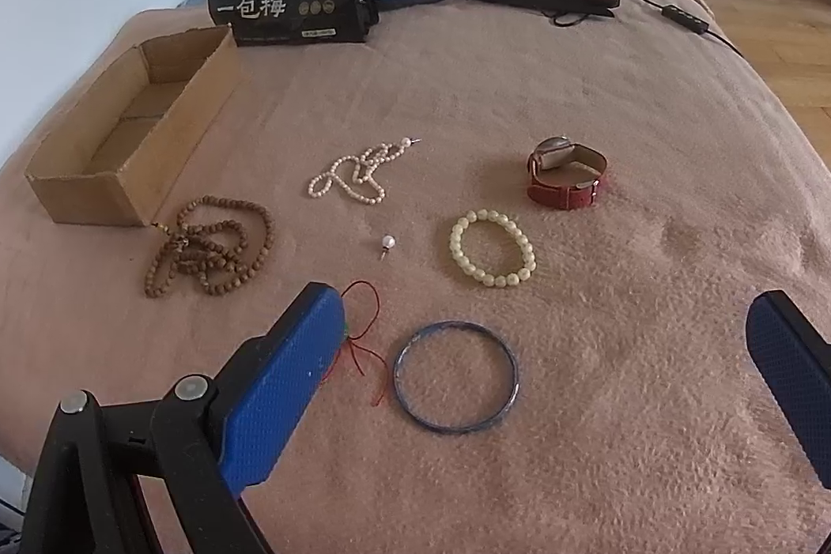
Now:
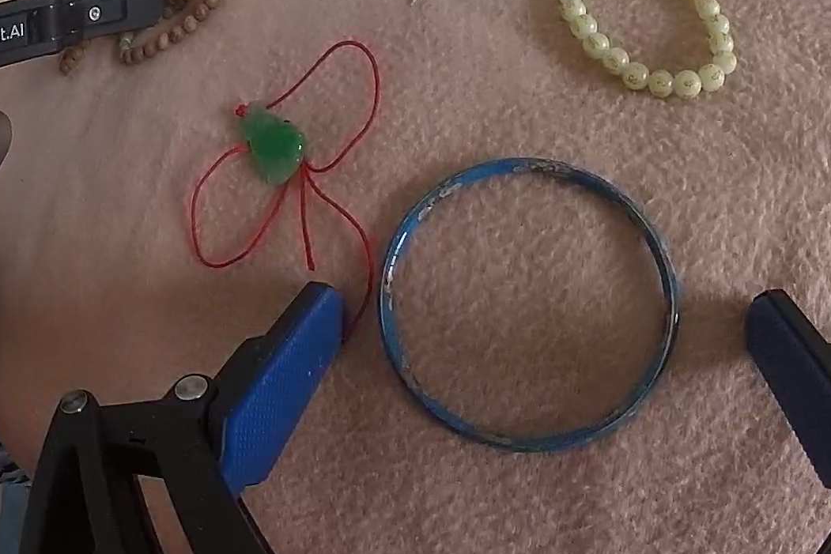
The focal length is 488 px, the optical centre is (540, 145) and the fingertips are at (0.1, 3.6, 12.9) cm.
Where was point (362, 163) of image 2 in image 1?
[375, 333]
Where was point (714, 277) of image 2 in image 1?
[533, 354]
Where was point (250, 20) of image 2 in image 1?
[294, 270]
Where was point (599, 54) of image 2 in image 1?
[471, 273]
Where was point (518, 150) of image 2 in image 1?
[442, 319]
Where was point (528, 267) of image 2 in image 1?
[454, 363]
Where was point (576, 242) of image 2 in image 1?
[471, 351]
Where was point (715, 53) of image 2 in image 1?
[525, 262]
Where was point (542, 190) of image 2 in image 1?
[454, 333]
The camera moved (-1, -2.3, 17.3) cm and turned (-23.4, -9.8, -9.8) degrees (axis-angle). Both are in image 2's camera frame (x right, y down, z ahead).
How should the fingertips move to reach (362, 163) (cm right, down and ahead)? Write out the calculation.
Match in image 1: (375, 333)
Lens distortion: too large to triangulate
Depth by eye ~ 12.4 cm
Right of the camera ~ -4.7 cm
Down from the camera ~ 0.5 cm
Offset = (right, down, depth) - fingertips = (-4.7, 0.5, 12.4) - (0.1, 3.6, 12.9) = (-4.8, -3.1, -0.5) cm
Between the fingers? no
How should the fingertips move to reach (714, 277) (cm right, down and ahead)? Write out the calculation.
Match in image 1: (533, 354)
Lens distortion: too large to triangulate
Depth by eye ~ 11.0 cm
Right of the camera ~ 4.2 cm
Down from the camera ~ 3.2 cm
Offset = (right, down, depth) - fingertips = (4.2, 3.2, 11.0) - (0.1, 3.6, 12.9) = (4.1, -0.4, -1.9) cm
Between the fingers? maybe
